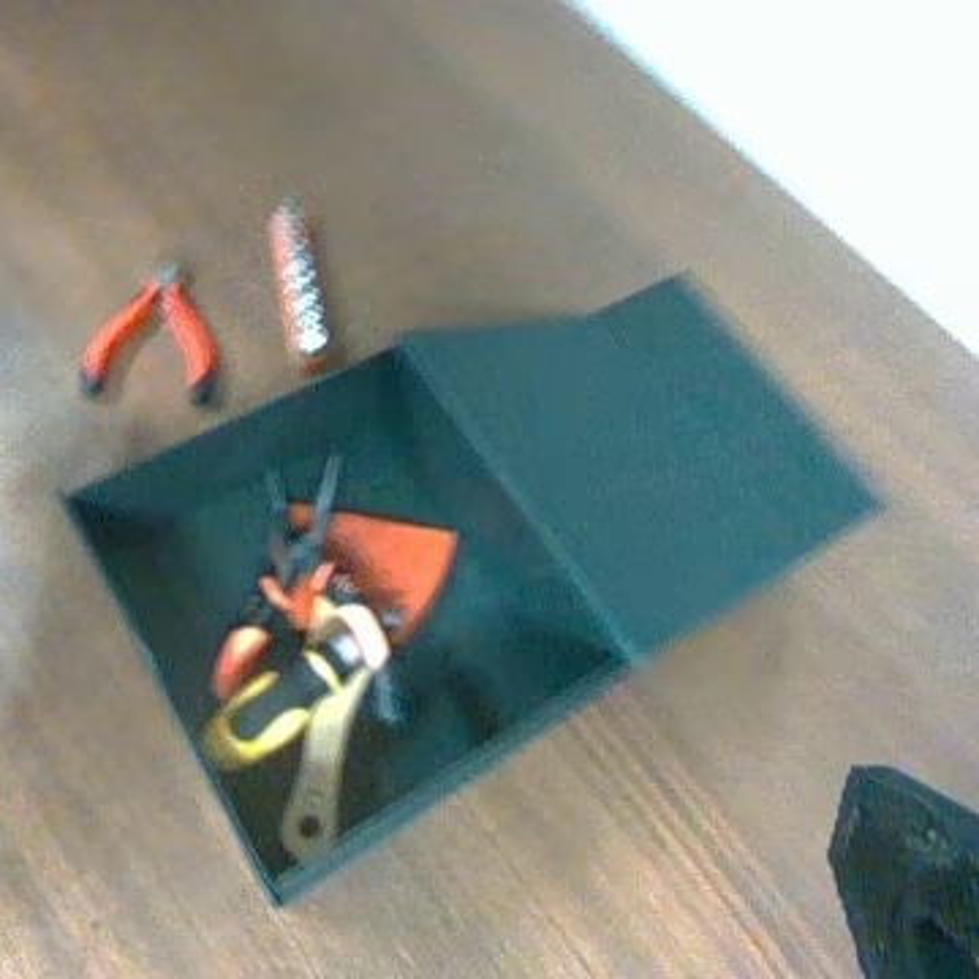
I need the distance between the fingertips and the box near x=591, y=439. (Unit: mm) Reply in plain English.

412 millimeters away.

